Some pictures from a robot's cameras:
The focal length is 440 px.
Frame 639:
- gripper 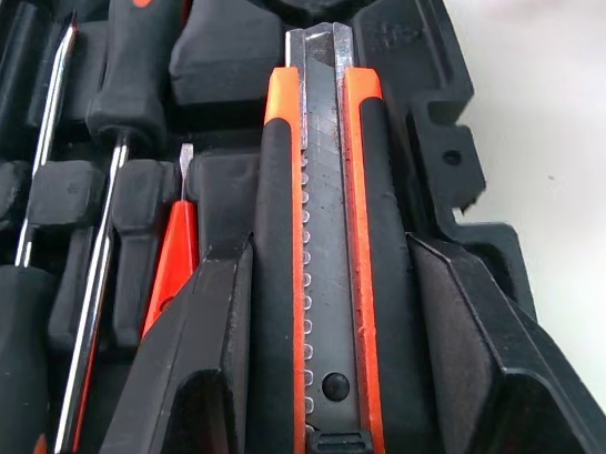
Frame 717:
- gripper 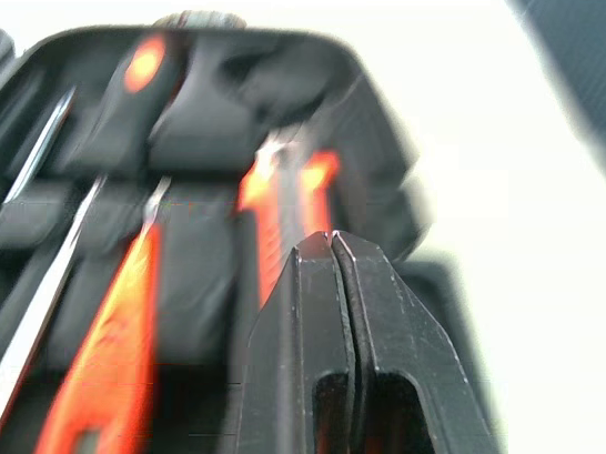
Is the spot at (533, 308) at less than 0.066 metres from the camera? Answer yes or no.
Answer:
no
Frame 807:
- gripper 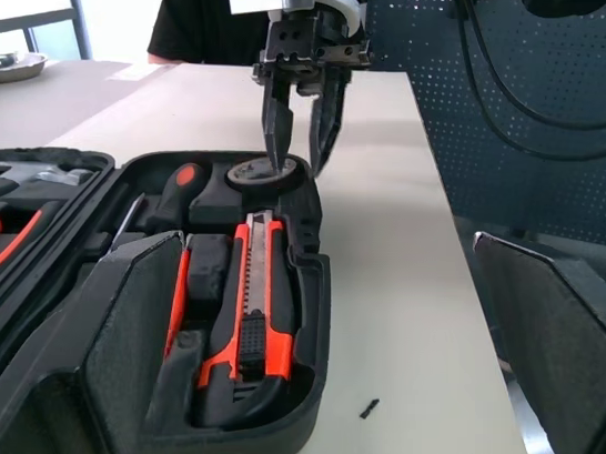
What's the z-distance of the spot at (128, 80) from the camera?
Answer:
around 0.666 metres
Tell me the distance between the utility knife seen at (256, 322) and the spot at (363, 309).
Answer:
around 0.065 metres
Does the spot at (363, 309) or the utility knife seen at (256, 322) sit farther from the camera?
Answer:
the spot at (363, 309)
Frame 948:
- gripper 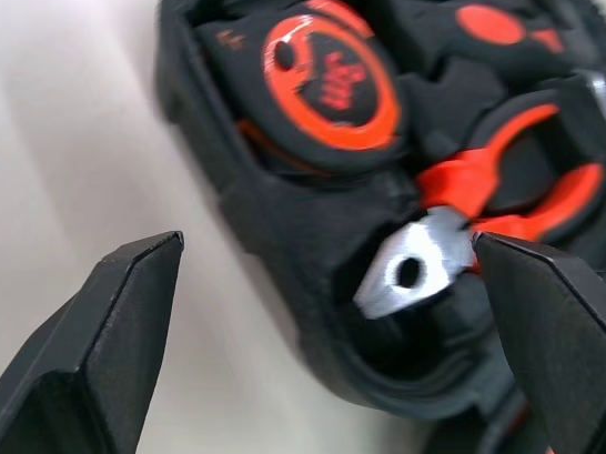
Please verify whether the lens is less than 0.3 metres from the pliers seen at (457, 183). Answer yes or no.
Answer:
yes
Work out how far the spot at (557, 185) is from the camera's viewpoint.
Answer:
around 0.175 metres
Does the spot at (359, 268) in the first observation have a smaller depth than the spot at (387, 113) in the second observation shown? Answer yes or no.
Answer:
yes
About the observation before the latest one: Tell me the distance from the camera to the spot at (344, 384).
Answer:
around 0.192 metres
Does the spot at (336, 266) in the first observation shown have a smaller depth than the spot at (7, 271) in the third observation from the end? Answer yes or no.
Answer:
yes
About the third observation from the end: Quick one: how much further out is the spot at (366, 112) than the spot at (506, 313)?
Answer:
around 0.028 metres
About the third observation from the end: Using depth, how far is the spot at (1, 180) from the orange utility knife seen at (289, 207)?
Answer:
around 0.094 metres
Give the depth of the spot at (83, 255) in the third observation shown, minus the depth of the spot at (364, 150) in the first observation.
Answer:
0.137 metres
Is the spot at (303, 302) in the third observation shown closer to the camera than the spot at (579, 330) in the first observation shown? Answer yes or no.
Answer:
no
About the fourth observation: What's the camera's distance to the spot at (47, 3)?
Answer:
around 0.131 metres
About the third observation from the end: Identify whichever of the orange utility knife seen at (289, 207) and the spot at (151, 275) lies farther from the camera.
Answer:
the orange utility knife seen at (289, 207)
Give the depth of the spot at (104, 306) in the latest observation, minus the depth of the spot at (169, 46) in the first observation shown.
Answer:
-0.067 metres
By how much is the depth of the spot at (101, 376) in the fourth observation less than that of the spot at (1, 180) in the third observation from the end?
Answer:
0.078 metres
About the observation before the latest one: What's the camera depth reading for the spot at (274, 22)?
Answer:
around 0.283 metres
